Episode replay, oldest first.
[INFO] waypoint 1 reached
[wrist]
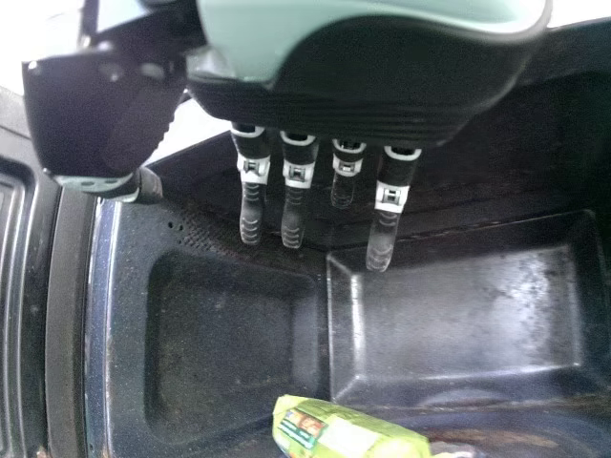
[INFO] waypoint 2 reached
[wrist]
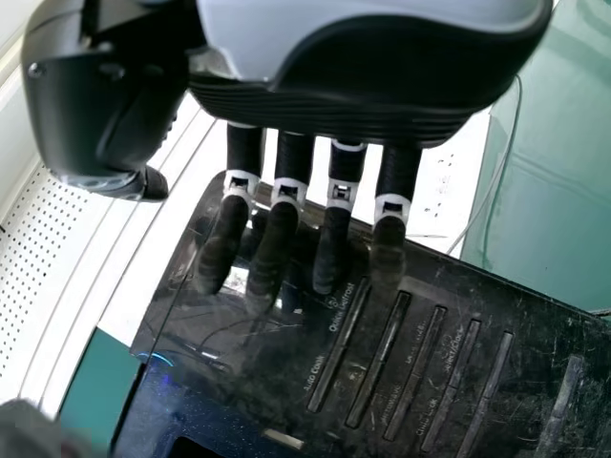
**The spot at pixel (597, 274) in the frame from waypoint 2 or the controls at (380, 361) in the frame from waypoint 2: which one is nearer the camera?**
the controls at (380, 361) in the frame from waypoint 2

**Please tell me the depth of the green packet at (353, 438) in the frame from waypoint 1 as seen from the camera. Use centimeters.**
15.8 cm

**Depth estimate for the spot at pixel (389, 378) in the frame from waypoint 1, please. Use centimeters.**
35.5 cm

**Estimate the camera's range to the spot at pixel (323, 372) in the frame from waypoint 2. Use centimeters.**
14.0 cm

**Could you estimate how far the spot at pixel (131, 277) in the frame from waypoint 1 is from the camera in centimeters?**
18.6 cm

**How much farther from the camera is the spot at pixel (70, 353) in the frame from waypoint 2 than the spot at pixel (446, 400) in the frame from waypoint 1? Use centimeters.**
18.6 cm

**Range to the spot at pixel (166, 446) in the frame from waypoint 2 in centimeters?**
14.2 cm

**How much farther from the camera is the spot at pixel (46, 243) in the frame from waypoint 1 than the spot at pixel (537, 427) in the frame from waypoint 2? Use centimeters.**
3.6 cm

